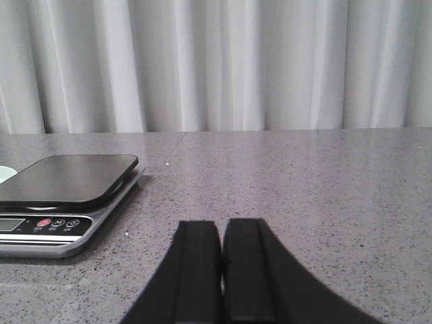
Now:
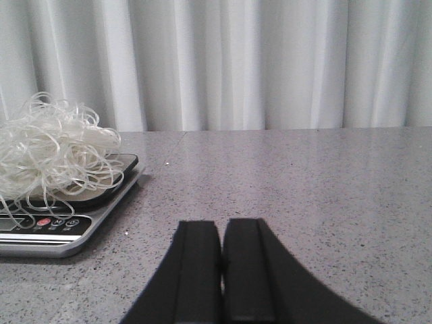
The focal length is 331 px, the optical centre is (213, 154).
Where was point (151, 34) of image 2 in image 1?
[151, 34]
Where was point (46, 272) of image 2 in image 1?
[46, 272]
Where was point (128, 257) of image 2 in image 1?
[128, 257]
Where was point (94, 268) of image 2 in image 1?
[95, 269]
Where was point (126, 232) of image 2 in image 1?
[126, 233]
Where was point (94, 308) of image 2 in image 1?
[95, 308]
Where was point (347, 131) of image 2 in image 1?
[347, 132]
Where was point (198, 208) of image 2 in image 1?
[198, 209]
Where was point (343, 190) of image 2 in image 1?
[343, 190]
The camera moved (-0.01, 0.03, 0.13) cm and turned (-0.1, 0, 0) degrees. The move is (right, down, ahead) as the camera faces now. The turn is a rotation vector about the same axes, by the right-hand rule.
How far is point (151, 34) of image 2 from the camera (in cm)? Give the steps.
Same point in image 1: (151, 34)
Lens distortion: small
Corrected for the turn = (151, 34) rotated by (0.1, 0, 0) degrees = (151, 33)
Shift in y = 33 - 34 = -1 px, too small to triangulate
Estimated depth: about 71.4 cm
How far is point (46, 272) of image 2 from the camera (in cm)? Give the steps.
Same point in image 1: (46, 272)
Lens distortion: small
Corrected for the turn = (46, 272) rotated by (0.1, 0, 0) degrees = (46, 271)
Shift in y = 271 - 272 = -1 px, too small to triangulate
Estimated depth: about 29.2 cm
